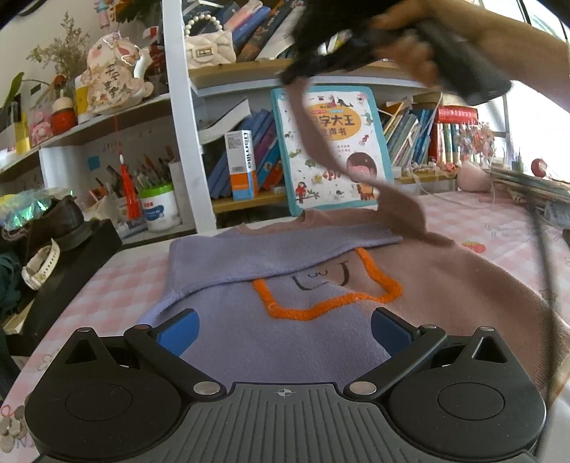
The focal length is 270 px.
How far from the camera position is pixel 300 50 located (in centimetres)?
20.0

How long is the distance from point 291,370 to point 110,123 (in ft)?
2.231

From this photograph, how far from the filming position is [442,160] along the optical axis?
2.084 feet

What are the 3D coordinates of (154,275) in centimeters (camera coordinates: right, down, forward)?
(-19.1, 4.3, 35.4)

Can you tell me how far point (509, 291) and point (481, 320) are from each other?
0.171 ft

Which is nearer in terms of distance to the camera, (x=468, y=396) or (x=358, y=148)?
(x=468, y=396)

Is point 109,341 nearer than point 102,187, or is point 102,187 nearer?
point 109,341

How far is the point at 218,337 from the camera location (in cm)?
20.0

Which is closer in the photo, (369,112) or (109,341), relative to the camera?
(109,341)

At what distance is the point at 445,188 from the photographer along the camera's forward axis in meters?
0.596

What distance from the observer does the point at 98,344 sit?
6.8 cm

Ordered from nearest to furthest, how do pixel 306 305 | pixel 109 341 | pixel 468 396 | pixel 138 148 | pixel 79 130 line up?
pixel 468 396 → pixel 109 341 → pixel 306 305 → pixel 79 130 → pixel 138 148

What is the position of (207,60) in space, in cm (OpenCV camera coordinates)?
(-15.2, -36.2, 41.0)

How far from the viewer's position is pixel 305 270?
293mm

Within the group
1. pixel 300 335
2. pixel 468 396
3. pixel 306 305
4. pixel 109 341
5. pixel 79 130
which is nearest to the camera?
pixel 468 396

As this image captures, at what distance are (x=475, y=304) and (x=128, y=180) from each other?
601 mm

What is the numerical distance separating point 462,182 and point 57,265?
0.898 m

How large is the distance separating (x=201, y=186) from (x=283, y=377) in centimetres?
41.5

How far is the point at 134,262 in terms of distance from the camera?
0.413 metres

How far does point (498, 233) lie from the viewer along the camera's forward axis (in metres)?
0.324

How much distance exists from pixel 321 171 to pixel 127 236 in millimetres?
466

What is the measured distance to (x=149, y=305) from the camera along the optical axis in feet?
0.915

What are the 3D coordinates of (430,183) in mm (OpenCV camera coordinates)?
(365, -156, 589)
